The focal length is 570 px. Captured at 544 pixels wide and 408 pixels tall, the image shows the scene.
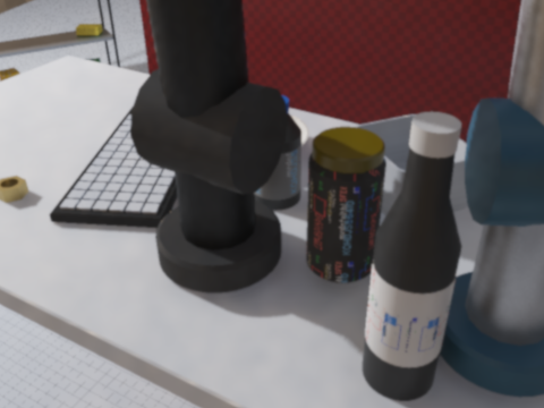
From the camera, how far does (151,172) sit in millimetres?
714

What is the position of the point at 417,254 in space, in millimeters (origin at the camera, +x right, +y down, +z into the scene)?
(97, 33, 374)

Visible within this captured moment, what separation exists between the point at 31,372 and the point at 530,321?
1.239 m

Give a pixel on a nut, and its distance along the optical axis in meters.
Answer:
(10, 188), 0.687 meters

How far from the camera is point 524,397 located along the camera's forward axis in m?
0.454

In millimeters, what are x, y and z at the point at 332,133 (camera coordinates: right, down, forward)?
(57, -66, 525)

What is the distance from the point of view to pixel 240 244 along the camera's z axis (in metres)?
0.564

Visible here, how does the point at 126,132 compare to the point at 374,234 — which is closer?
the point at 374,234

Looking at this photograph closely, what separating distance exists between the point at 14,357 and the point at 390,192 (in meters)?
1.139

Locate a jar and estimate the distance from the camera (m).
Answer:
(343,202), 0.505 m

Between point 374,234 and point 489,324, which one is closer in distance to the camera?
point 489,324

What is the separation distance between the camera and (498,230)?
0.415 metres

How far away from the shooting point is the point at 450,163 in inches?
13.82

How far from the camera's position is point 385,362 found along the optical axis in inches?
17.17

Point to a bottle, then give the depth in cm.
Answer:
(414, 266), 37.6 cm

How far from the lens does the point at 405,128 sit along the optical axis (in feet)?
2.391

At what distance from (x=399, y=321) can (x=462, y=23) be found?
682mm

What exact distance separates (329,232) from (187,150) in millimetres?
152

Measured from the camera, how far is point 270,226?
588mm
